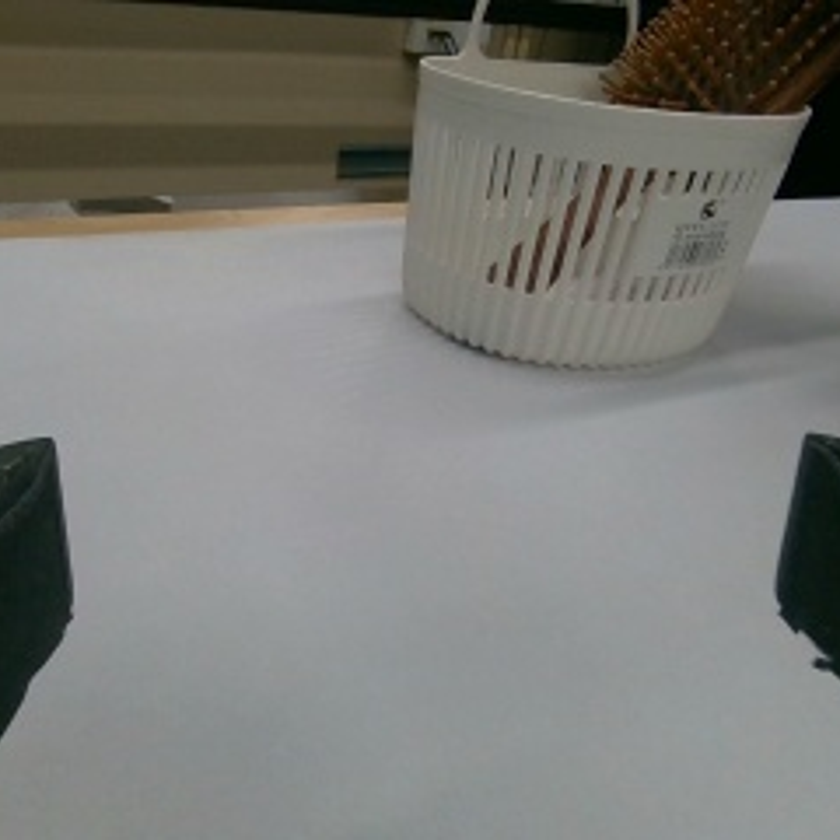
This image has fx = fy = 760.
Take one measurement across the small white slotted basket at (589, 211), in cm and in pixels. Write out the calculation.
Physical size ≈ 14.1 cm
Edge pixels: (413, 151), (744, 263)
Size in the image = sqrt((744 - 413)^2 + (263 - 151)^2) = 349 px
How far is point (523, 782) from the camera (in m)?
0.15
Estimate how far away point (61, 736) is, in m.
0.15
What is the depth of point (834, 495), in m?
0.08
